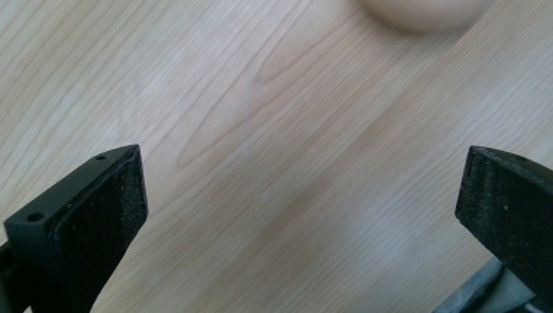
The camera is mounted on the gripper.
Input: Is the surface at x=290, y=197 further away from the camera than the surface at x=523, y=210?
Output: Yes.
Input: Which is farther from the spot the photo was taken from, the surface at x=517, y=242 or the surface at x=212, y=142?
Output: The surface at x=212, y=142.
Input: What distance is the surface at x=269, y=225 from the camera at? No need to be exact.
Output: Roughly 14 centimeters.
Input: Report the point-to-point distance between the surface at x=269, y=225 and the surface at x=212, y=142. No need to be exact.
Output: Roughly 5 centimeters.
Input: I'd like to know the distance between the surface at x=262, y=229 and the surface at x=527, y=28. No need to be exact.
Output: Roughly 14 centimeters.
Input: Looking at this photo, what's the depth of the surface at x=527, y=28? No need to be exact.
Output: Roughly 13 centimeters.
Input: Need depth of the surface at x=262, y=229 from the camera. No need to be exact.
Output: Roughly 14 centimeters.
